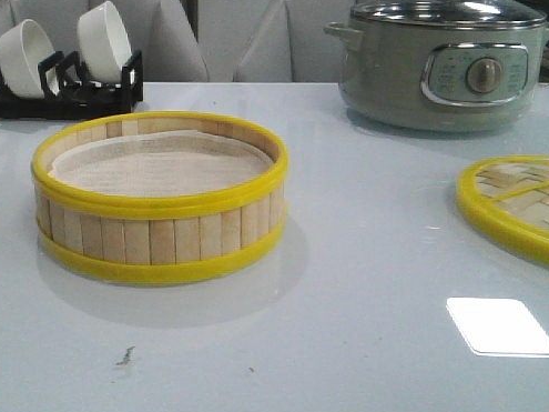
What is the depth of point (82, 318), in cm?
37.3
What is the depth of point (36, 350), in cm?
34.5
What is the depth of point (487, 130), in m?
0.667
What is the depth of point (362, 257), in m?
0.443
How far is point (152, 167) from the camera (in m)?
0.539
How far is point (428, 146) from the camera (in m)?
0.675
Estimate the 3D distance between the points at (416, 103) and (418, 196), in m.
0.169
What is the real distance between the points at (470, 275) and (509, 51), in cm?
34.5
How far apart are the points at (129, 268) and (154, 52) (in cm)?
72.6
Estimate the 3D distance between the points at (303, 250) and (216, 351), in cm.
14.2
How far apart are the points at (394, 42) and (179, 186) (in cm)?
35.2
